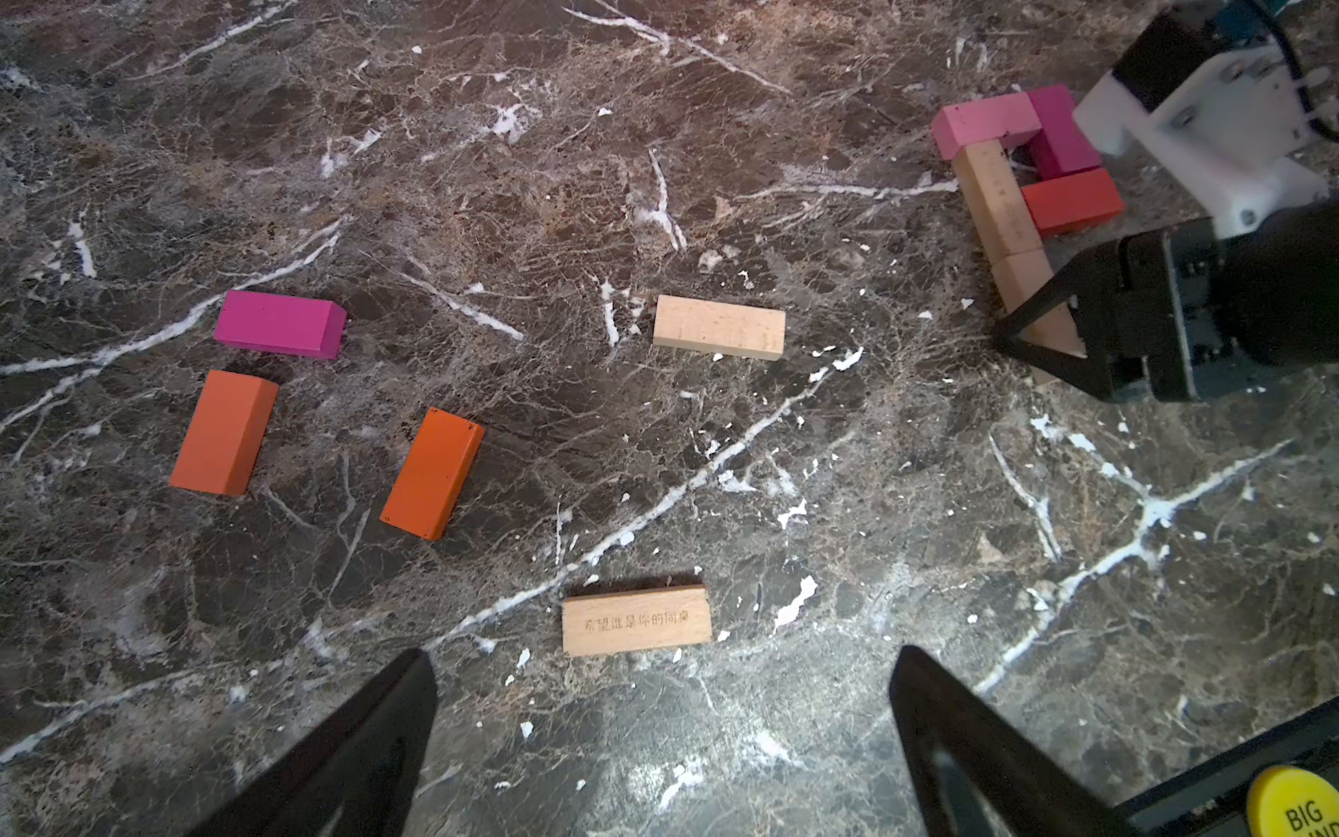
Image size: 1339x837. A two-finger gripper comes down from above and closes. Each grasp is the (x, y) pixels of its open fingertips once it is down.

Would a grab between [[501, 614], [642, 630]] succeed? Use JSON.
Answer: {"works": false, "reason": "finger_hits_object"}

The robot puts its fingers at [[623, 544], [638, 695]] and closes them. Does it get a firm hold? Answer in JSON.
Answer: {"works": true}

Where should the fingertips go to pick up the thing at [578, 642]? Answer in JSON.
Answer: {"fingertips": [[634, 567], [640, 670]]}

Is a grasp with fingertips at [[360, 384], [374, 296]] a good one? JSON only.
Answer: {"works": false, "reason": "misses"}

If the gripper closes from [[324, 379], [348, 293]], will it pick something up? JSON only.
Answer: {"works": true}

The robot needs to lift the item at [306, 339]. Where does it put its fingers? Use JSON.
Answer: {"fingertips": [[215, 345], [358, 331]]}

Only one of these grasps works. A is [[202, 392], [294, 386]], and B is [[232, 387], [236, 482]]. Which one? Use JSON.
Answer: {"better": "A", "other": "too_narrow"}

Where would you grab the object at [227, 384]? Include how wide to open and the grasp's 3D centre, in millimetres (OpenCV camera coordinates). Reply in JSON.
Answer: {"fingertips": [[187, 408], [289, 437]], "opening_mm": 61, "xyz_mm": [-234, 9, 261]}

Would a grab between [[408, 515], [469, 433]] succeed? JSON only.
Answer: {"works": false, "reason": "too_narrow"}

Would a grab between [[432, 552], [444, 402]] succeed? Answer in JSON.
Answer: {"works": true}

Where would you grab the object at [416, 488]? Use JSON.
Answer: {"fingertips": [[397, 456], [483, 491]]}

